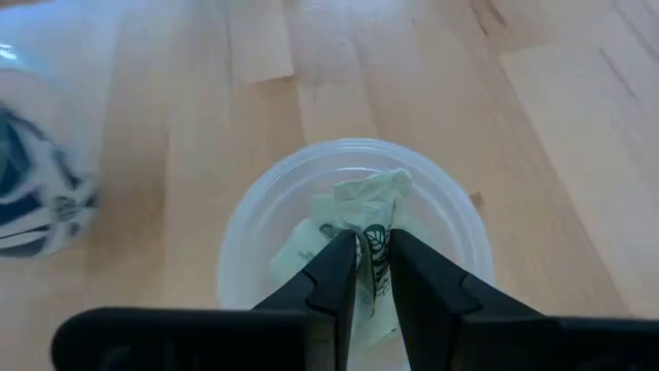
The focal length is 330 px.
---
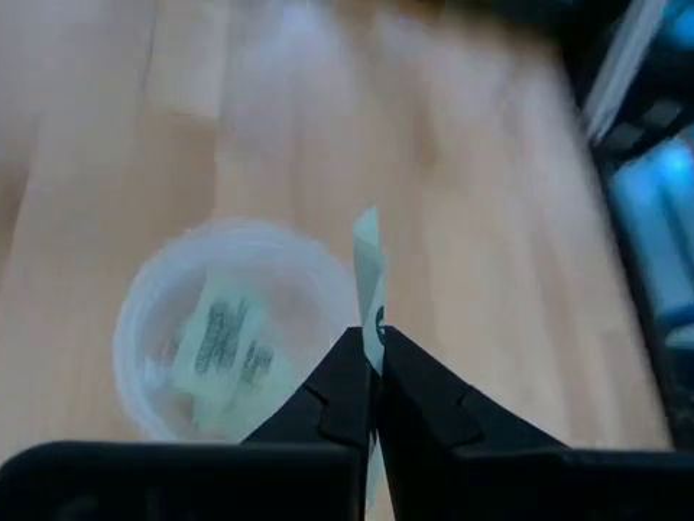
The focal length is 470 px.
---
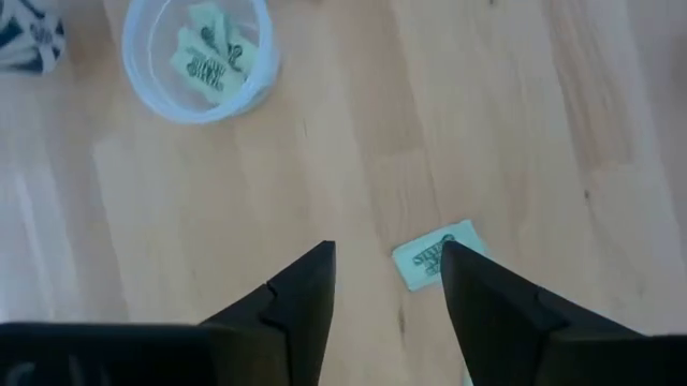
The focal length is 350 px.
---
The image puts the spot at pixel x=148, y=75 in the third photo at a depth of 23.7 cm.
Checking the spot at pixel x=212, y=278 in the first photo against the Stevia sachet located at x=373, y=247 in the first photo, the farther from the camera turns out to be the spot at pixel x=212, y=278 in the first photo.
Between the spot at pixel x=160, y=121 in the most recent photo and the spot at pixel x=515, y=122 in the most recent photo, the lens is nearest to the spot at pixel x=515, y=122 in the most recent photo.
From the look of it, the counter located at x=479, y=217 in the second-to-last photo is 36.1 cm from the camera.
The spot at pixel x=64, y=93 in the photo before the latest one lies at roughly 25.2 cm from the camera.
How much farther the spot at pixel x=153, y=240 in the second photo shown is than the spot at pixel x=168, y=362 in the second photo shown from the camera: 3.6 cm.
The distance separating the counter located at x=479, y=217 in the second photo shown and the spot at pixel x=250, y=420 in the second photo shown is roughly 23.1 cm.
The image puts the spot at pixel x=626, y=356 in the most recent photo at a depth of 4.2 cm.
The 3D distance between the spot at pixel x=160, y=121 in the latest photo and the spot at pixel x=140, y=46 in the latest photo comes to 7.2 cm.
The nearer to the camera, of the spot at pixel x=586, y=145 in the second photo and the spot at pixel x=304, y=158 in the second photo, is the spot at pixel x=304, y=158 in the second photo.
